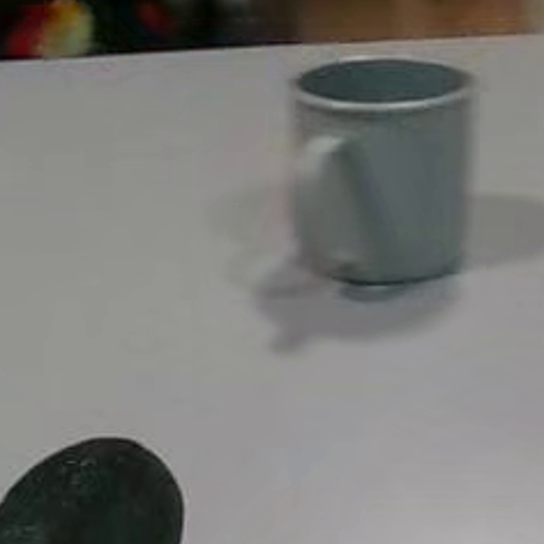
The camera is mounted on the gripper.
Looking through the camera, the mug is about 0.37 meters away.
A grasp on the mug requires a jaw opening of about 0.08 meters.
